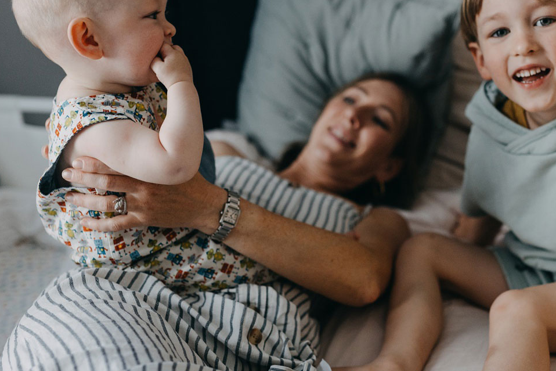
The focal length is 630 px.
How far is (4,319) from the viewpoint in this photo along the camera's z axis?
4.27ft

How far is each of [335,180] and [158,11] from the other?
2.29 ft

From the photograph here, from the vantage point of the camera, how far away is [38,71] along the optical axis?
1.52 m

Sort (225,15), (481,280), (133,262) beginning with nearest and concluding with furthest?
(133,262) < (481,280) < (225,15)

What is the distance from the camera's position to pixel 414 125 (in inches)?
59.8

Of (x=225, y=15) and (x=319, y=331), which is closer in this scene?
(x=319, y=331)

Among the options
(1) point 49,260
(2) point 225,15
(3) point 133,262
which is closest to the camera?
(3) point 133,262

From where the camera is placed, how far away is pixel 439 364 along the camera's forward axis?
3.39 feet

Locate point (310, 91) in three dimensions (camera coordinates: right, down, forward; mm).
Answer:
(86, -247, 1677)

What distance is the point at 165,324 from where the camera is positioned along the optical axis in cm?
88

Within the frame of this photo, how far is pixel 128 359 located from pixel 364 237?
610 mm

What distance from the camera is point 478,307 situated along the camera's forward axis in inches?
47.6

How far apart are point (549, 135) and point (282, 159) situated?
709 mm

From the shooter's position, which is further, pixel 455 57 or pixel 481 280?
pixel 455 57

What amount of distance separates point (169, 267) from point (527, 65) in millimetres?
638

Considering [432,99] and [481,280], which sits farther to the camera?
[432,99]

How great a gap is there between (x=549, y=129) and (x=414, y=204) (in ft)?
1.80

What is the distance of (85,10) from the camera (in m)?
0.83

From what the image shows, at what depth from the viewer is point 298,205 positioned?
128 centimetres

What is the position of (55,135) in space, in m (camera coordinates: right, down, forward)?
(-0.31, -0.07, 0.92)

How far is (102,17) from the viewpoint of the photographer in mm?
836

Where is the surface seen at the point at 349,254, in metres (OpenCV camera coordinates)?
(0.13, 0.12, 1.11)

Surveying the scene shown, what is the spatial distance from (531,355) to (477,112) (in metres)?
0.48
